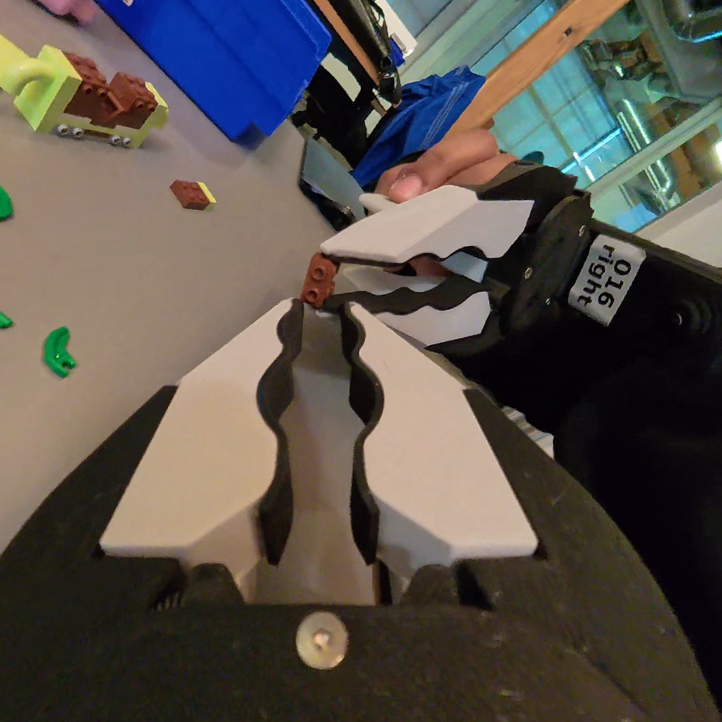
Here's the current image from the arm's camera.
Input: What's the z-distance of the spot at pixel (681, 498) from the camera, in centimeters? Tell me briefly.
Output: The estimated depth of the spot at pixel (681, 498) from the camera is 22.2 cm.
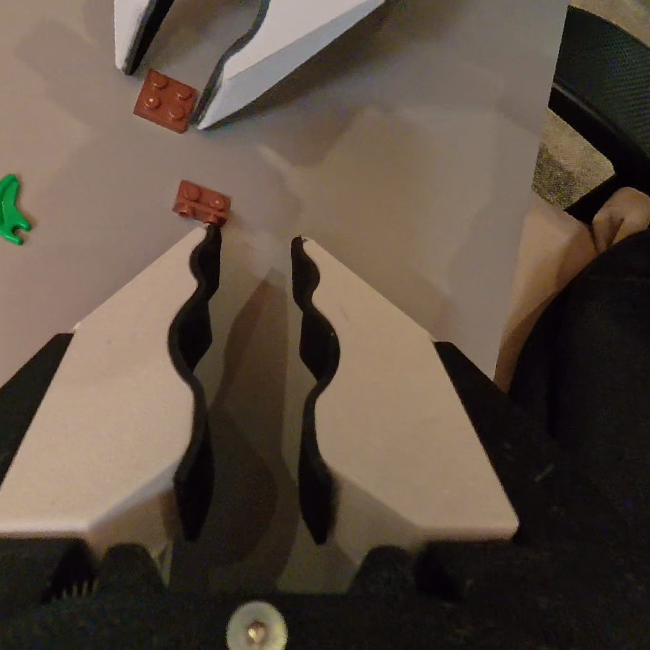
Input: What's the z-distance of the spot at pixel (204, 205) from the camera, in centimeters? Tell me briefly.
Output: The estimated depth of the spot at pixel (204, 205) from the camera is 14.8 cm.
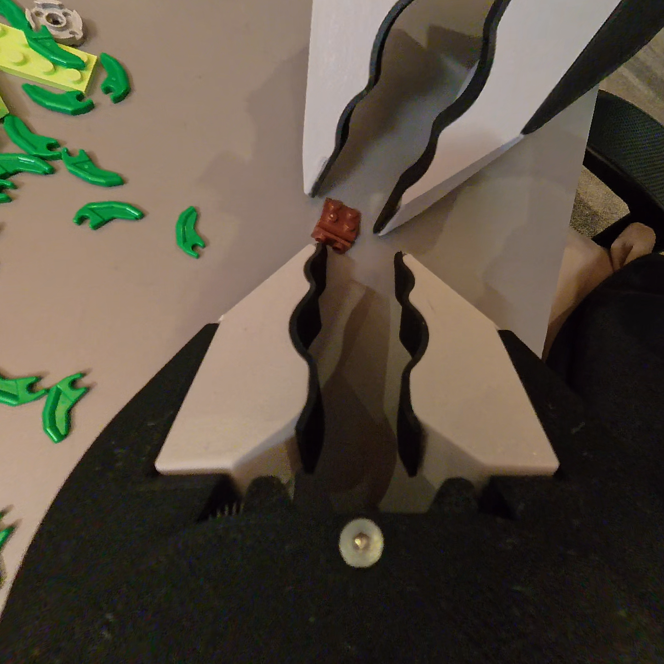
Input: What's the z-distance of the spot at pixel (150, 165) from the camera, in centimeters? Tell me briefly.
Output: The estimated depth of the spot at pixel (150, 165) from the camera is 13.7 cm.
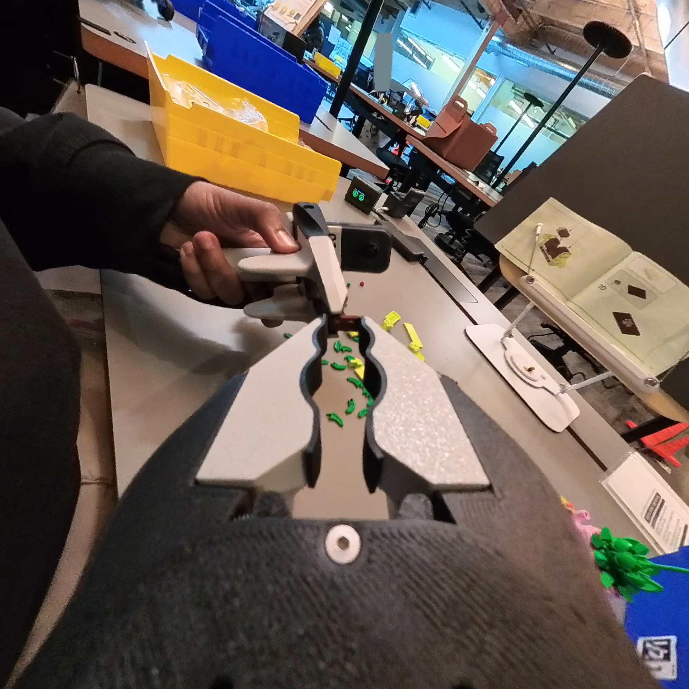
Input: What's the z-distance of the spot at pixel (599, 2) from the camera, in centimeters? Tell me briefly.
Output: The estimated depth of the spot at pixel (599, 2) from the camera is 431.5 cm.
